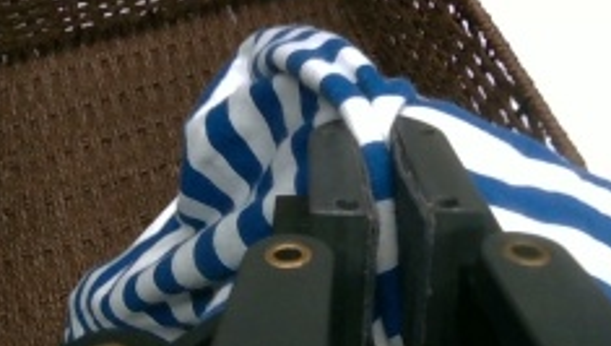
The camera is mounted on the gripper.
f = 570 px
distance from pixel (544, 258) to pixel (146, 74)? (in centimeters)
30.8 centimeters
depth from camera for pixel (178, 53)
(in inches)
13.8 inches
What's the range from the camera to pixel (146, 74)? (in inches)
13.5 inches
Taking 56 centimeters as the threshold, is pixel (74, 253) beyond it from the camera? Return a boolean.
False
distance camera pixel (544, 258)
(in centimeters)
7.1 centimeters
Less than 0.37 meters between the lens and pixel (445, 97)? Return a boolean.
True
